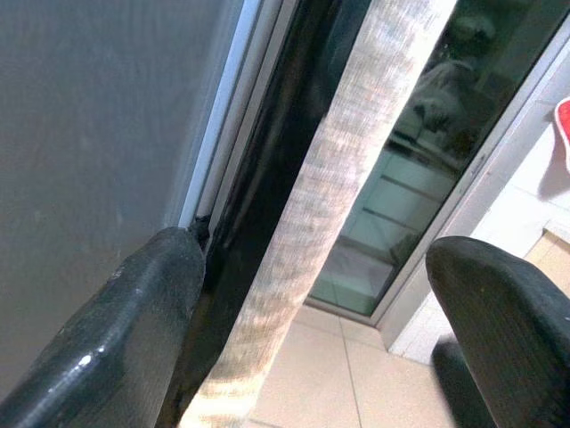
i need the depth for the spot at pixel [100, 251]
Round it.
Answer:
Its depth is about 10 cm.
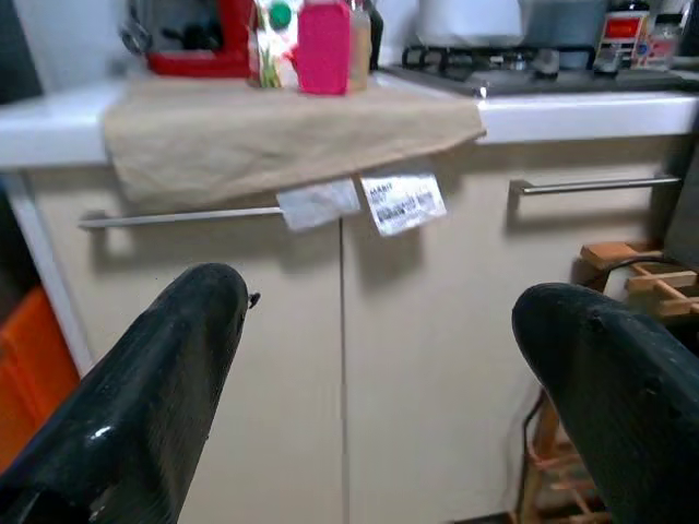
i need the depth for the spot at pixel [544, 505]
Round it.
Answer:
Its depth is about 76 cm.
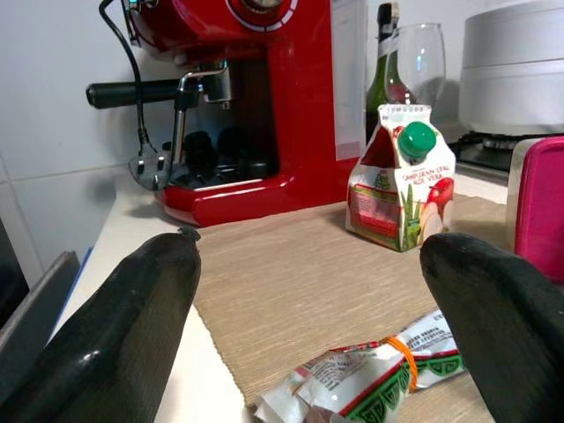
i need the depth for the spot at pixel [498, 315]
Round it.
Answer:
Its depth is about 7 cm.
